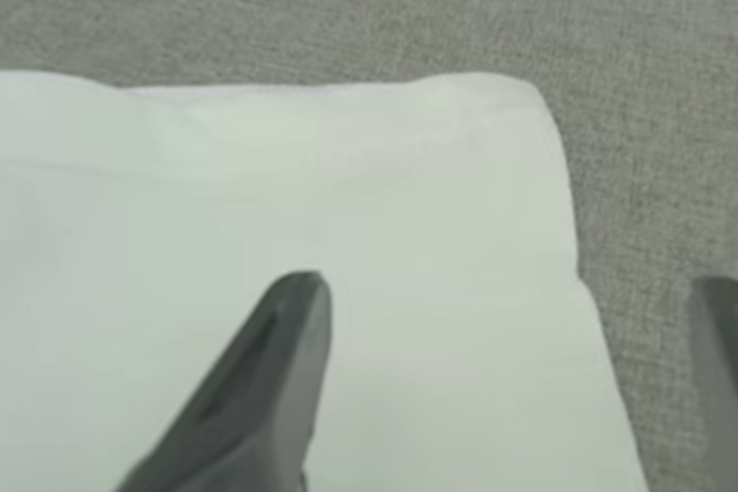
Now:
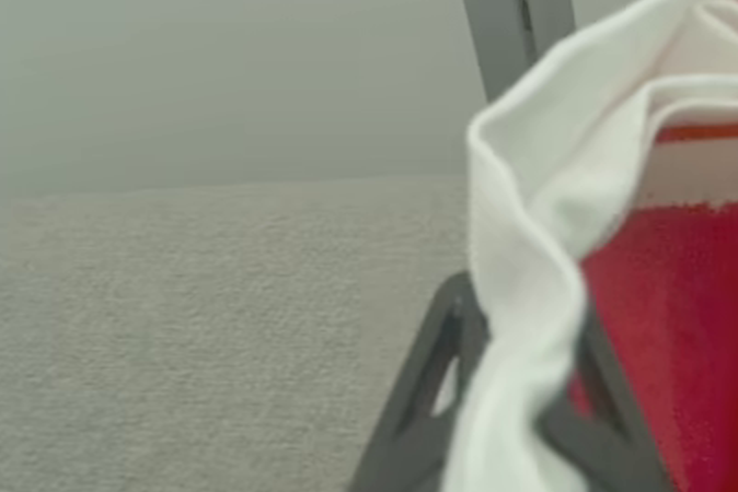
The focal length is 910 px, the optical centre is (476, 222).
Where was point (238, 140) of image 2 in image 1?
out of view
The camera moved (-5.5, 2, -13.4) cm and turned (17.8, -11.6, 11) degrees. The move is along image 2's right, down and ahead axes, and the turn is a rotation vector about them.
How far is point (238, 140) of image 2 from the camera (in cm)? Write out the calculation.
In image 1: out of view, so can't triangulate
Depth ≈ 72.6 cm
